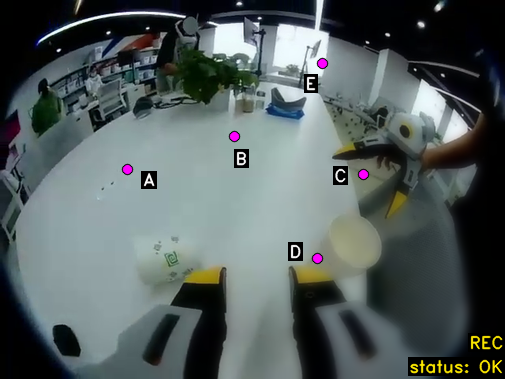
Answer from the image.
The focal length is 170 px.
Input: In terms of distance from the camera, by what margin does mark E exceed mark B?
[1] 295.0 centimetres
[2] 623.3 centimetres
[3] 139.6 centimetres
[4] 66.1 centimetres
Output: 1
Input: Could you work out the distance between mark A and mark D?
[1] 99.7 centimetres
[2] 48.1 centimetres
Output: 2
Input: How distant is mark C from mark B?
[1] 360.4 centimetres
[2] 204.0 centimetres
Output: 2
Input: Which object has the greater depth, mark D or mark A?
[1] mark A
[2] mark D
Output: 1
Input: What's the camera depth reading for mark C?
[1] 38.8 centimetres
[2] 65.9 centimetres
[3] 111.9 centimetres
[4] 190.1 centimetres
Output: 4
